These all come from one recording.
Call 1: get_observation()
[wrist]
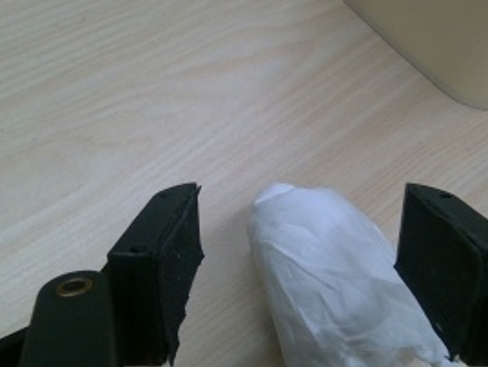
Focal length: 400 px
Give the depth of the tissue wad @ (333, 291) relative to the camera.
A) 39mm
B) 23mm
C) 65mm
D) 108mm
D
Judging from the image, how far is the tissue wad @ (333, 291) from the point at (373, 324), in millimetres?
14mm.
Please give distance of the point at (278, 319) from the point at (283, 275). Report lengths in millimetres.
14mm.
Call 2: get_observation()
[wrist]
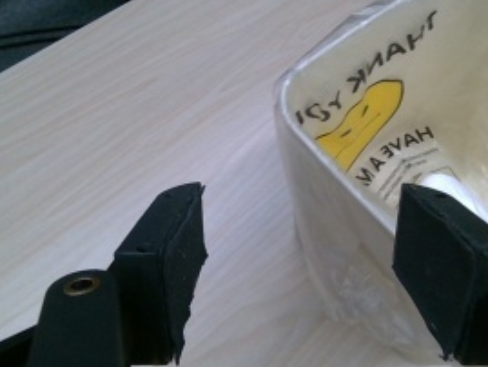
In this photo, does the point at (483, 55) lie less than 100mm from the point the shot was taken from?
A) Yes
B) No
B
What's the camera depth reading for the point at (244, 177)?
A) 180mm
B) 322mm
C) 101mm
B
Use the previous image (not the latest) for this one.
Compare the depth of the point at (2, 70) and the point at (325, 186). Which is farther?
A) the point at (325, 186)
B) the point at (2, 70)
B
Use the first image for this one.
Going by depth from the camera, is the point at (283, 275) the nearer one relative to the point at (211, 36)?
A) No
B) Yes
B
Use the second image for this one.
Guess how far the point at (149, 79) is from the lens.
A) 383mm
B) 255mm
A
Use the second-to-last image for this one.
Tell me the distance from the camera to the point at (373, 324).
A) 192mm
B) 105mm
B
